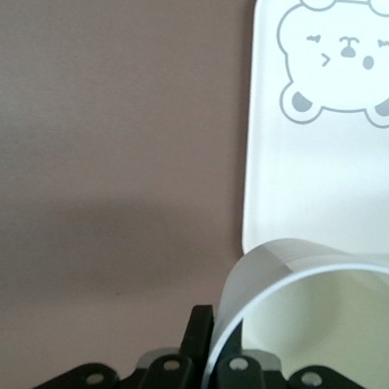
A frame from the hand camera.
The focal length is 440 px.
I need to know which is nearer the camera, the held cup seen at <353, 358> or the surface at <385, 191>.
held cup seen at <353, 358>

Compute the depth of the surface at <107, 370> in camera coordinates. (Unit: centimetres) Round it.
12

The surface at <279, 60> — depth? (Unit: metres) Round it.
0.30

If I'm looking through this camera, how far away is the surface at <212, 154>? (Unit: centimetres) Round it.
31

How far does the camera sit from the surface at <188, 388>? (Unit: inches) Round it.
4

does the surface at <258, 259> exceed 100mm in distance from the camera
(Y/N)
Y

